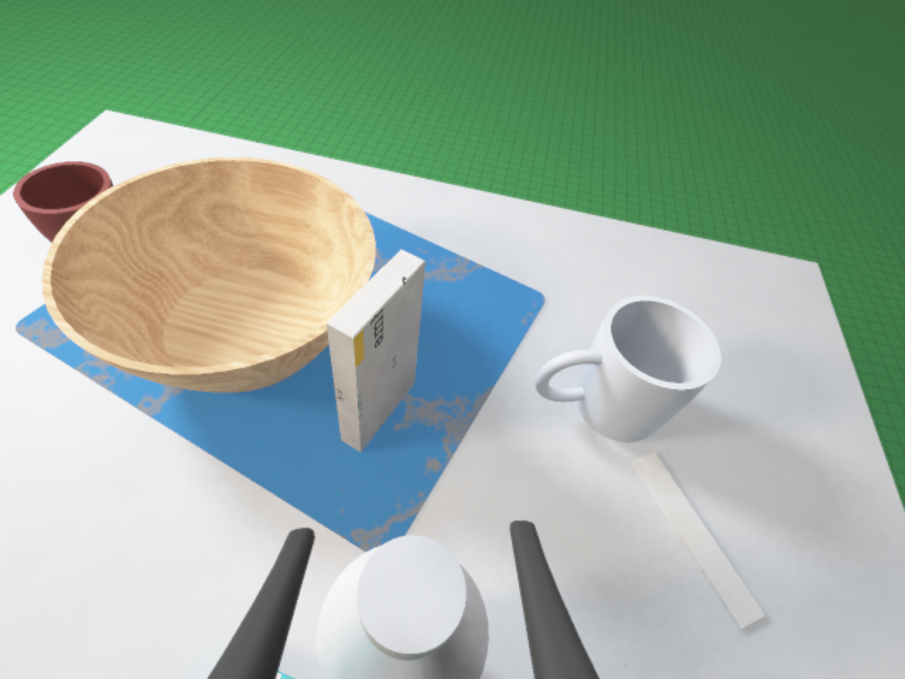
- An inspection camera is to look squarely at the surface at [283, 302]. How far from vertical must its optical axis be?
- 0°
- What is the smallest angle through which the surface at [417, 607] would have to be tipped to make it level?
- 0°
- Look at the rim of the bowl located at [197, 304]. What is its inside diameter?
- 0.203 m
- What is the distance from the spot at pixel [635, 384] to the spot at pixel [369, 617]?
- 0.255 m
